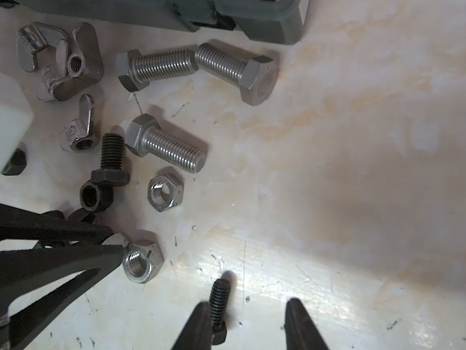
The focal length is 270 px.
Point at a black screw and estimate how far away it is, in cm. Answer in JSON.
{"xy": [222, 287], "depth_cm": 16.9}
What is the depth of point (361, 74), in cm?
15.4
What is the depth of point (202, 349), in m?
0.08
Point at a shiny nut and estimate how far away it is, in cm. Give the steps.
Location: (141, 263)
Opposite edges: (131, 280), (154, 242)
Size in pixels = sqrt((154 - 131)^2 + (280 - 242)^2) = 44 px
Real size ≈ 2.9 cm
Distance = focal length * real size / size in pixels = 270 * 2.9 / 44 = 17.8 cm
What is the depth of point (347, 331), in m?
0.15
